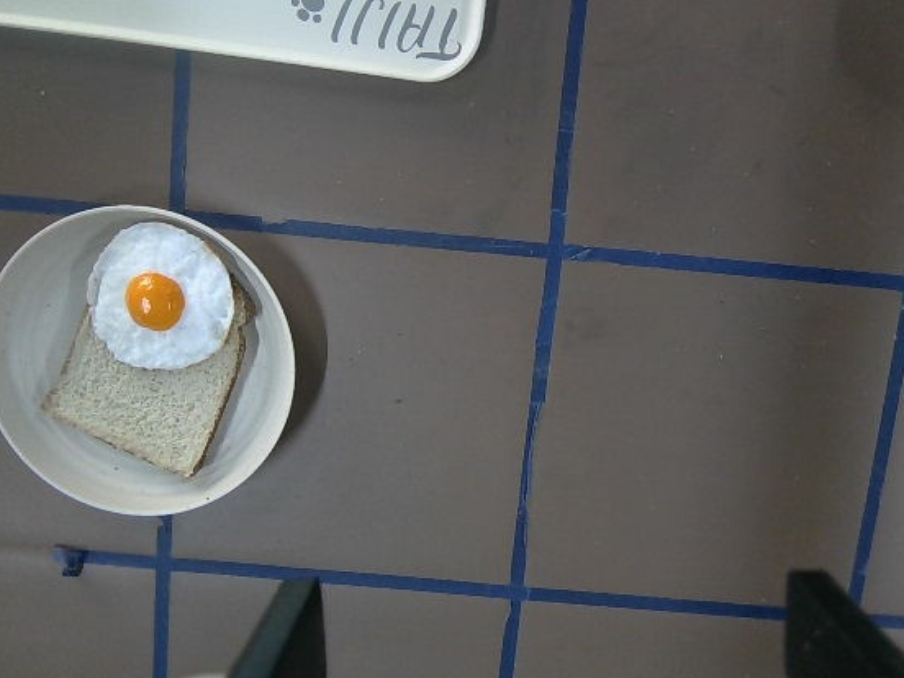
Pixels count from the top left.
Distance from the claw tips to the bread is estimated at 0.399 metres.
